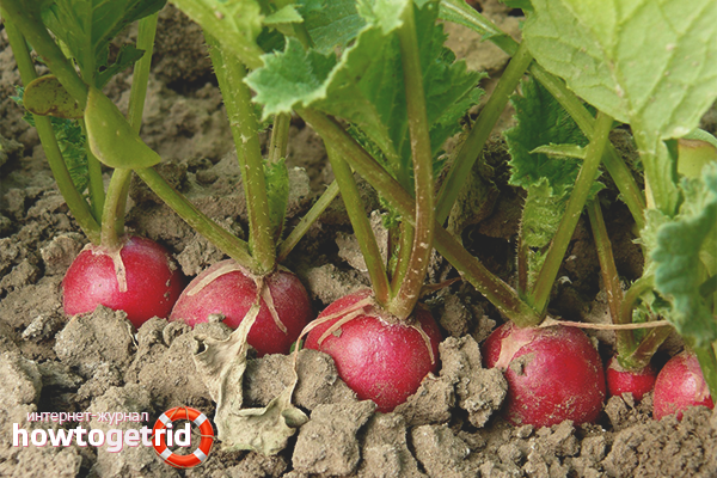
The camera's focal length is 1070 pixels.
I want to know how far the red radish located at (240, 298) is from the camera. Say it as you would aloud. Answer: twenty-five centimetres
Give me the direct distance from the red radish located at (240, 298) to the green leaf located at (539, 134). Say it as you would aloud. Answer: eight centimetres
